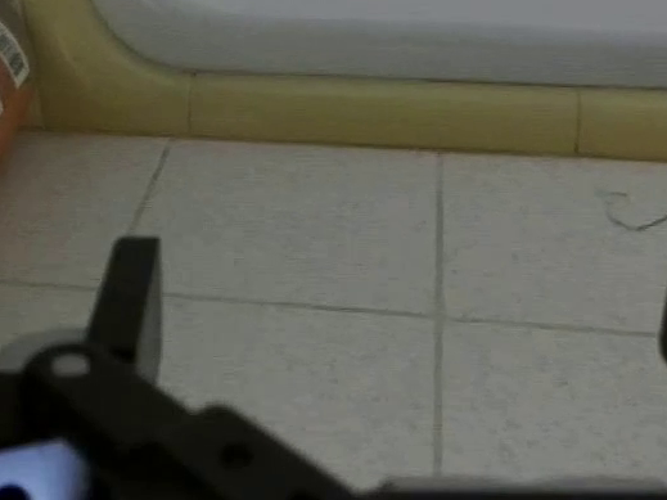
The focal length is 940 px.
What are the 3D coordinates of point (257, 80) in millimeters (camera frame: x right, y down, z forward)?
(-31, -69, 380)

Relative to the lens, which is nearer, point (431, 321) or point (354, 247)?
point (431, 321)

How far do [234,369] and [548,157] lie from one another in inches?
6.21

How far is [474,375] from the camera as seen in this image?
0.936ft

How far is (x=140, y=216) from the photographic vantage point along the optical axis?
34.1cm

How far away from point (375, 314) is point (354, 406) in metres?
0.038

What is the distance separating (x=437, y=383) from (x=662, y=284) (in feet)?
0.282

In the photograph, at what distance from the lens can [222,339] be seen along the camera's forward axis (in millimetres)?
295

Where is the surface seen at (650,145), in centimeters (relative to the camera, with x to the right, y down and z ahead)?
(11.9, -4.0, 37.0)

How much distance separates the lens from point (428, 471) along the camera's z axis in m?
0.260

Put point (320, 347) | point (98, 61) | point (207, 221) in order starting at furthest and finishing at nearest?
point (98, 61) → point (207, 221) → point (320, 347)

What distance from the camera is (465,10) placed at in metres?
0.365

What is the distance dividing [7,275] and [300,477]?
251mm

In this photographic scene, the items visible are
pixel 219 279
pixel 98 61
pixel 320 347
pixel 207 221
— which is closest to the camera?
pixel 320 347

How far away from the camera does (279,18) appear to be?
0.372 metres

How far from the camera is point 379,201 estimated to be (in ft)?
1.147

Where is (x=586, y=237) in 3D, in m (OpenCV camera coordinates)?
(0.086, -0.005, 0.335)

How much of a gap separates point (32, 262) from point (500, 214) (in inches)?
6.53

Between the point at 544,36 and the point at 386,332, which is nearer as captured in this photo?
the point at 386,332

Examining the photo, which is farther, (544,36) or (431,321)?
(544,36)

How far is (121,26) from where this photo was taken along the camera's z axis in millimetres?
368

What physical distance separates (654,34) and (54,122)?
23.7 centimetres

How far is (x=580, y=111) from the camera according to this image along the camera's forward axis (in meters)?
0.370
